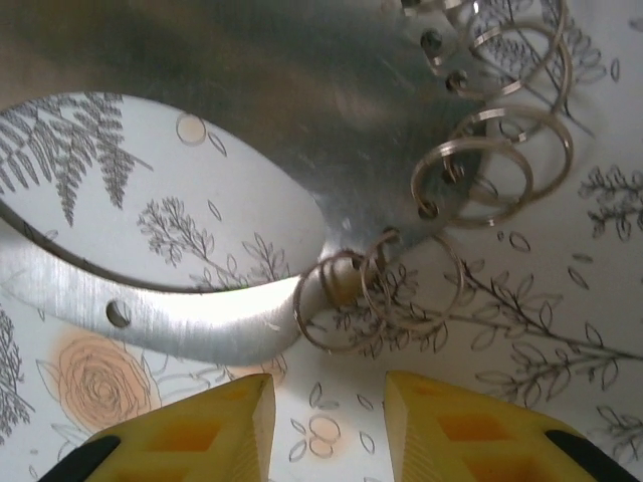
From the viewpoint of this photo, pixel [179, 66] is 9.5 centimeters away.
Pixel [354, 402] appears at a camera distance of 10.3 centimeters.
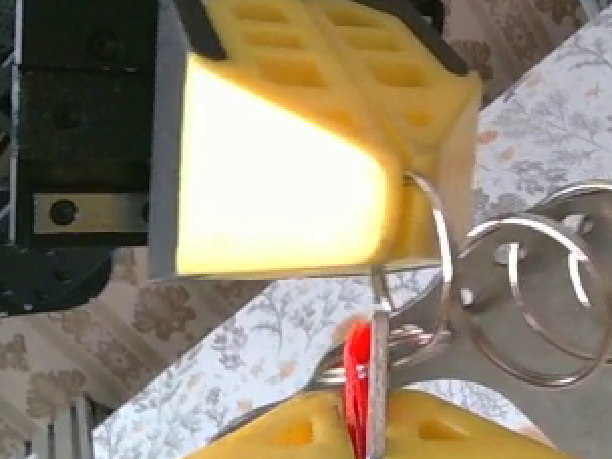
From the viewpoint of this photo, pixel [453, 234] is 11.3 centimeters away.
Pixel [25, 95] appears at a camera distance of 16.1 centimeters.
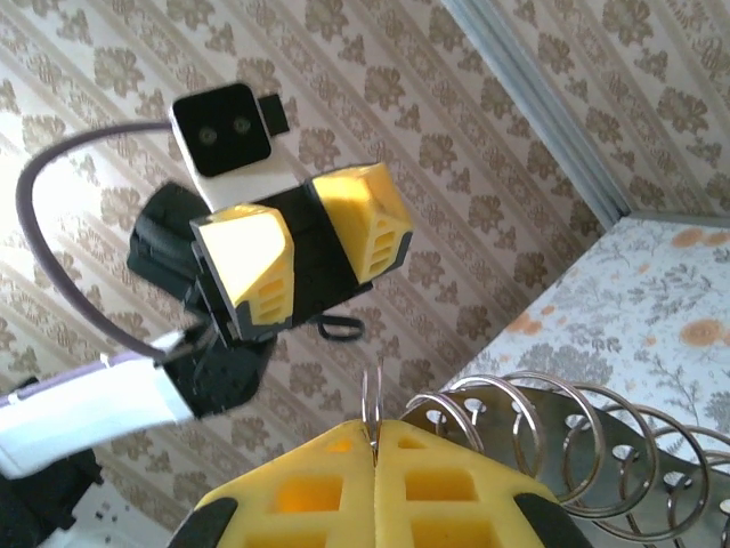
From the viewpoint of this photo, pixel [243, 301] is 17.1 centimeters away.
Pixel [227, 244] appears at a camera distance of 16.7 centimeters.
